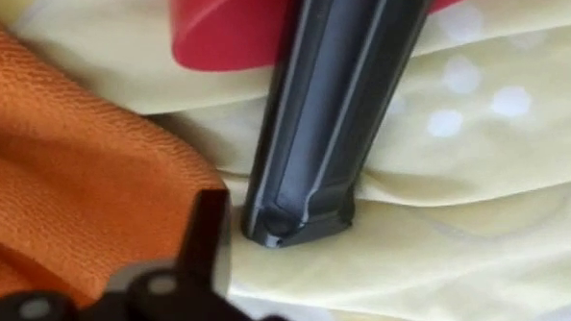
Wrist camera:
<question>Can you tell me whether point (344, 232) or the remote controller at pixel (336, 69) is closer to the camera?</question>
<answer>The remote controller at pixel (336, 69)</answer>
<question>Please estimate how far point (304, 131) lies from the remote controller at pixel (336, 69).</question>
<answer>3.1 cm</answer>
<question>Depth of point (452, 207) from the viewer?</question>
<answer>32.4 cm</answer>
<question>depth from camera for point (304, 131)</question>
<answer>23.8 cm</answer>
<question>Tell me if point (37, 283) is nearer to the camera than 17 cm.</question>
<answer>No</answer>
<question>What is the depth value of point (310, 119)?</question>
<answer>23.3 cm</answer>
